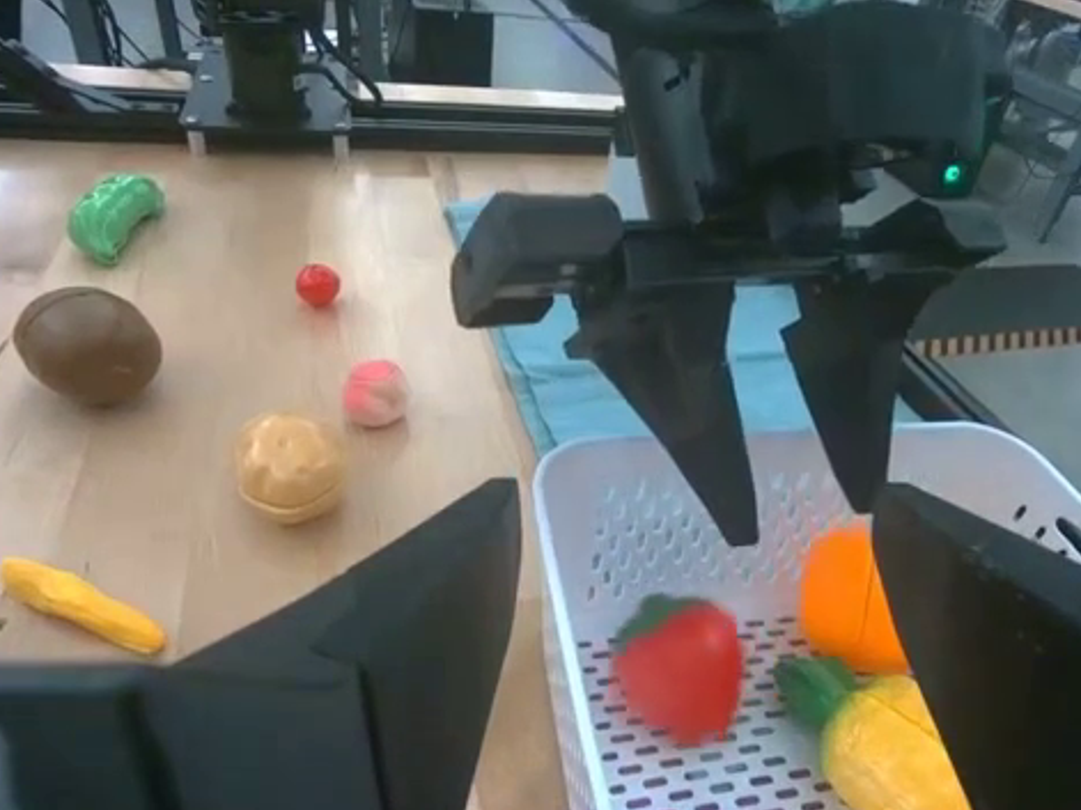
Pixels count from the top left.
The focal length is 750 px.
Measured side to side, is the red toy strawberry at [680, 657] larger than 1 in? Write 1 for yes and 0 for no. 1
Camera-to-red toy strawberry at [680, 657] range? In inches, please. 9.7
